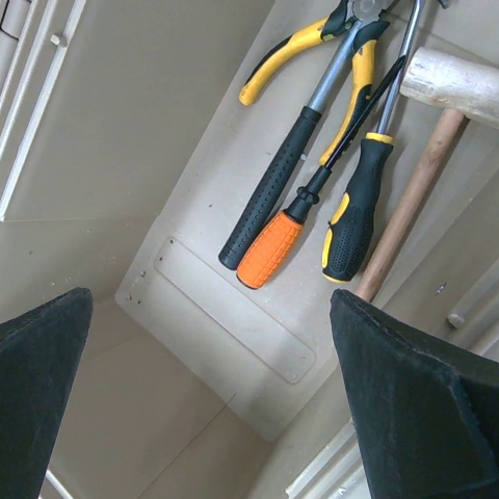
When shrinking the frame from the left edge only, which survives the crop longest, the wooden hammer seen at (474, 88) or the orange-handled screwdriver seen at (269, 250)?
the wooden hammer
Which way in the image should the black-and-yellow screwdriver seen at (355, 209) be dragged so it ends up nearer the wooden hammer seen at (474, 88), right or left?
right
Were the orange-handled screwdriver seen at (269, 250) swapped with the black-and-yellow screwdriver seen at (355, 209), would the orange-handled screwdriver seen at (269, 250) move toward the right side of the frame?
yes
